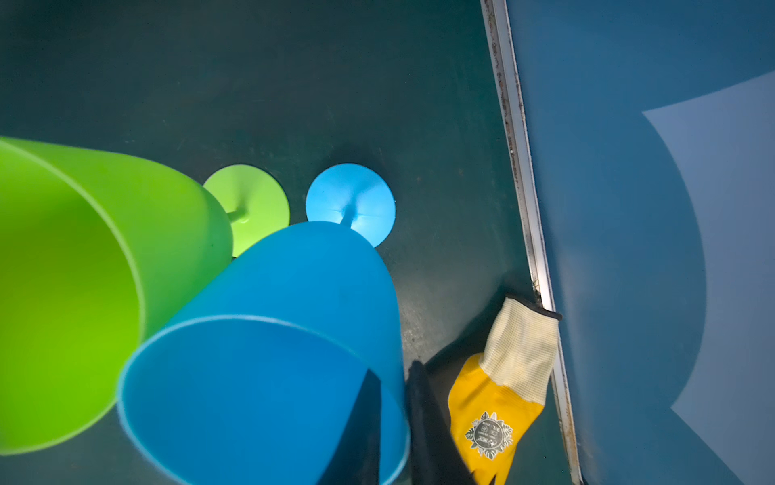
<question>In this image, is the yellow glove near 499,388 less than 8.5cm from the tips of the fingers? Answer yes or no.</question>
<answer>no</answer>
